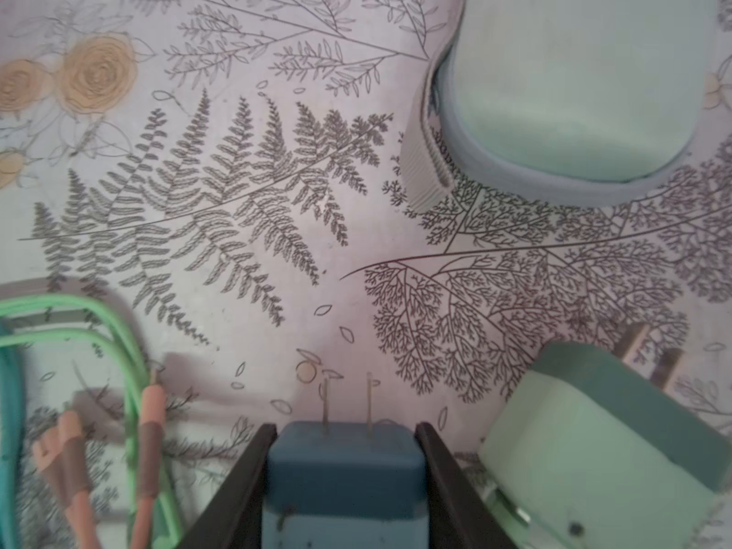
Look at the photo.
lens-to-blue cube-shaped plastic plug seen at (342, 470) distance (cm) = 7.5
farther target (the fern-printed floral mat seen at (245, 189), the mint-green cube adapter seen at (602, 452)) = fern-printed floral mat
3D distance between the spot at (437, 222) and the blue cube-shaped plastic plug seen at (342, 470) (cm) = 8.3
the spot at (332, 185) distance to camera (cm) = 12.2
